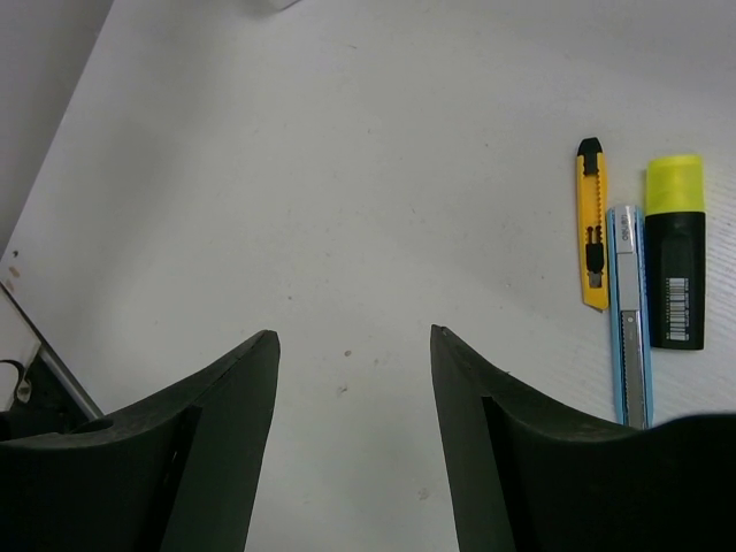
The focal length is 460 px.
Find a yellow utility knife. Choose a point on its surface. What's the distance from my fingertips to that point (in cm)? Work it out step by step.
Where the fingertips would meet: at (354, 338), depth ≈ 14.9 cm
Yellow utility knife: at (591, 161), depth ≈ 26.8 cm
Forward = object depth - fingertip depth = 26.8 - 14.9 = 11.9 cm
Right of the fingertips ≈ 13.7 cm
Down from the fingertips ≈ -8.9 cm
Straight-line distance = √(forward² + right² + down²) = √(11.9² + 13.7² + (-8.9)²) = 20.2 cm
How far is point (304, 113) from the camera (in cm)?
39.3
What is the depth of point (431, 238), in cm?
31.9
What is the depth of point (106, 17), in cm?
61.9
